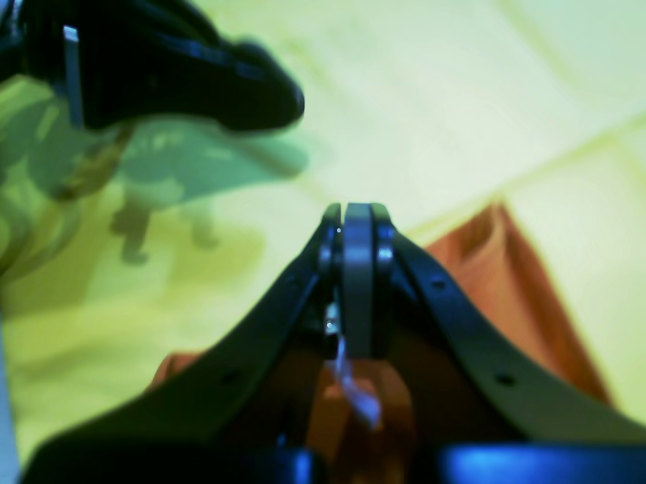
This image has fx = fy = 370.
The depth of the spot at pixel 222,230 is 9.8 in.
A straight line from the T-shirt at pixel 522,296 to the spot at pixel 188,273 would be 8.0 in long.
The direct distance between the spot at pixel 222,230 and the spot at pixel 626,323 works out to 9.8 in.
The T-shirt at pixel 522,296 has a depth from the camera of 7.8 in.
The distance from the camera to the spot at pixel 188,273 is 9.6 in.
Between the spot at pixel 112,254 and the spot at pixel 626,323, the more distant from the lens is the spot at pixel 112,254.
